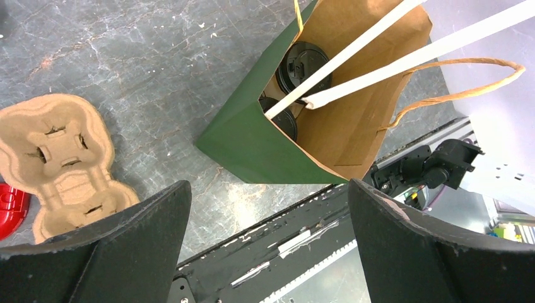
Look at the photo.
In camera coordinates, the brown pulp cup carrier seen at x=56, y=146 has a depth of 34 centimeters.
I need to move sideways to line up with the white straw seen at x=418, y=55, and the move is 13 centimeters to the right.
Along the gripper's pointing direction, the bag seen at x=331, y=156 lies ahead of the fingertips by 10 centimeters.
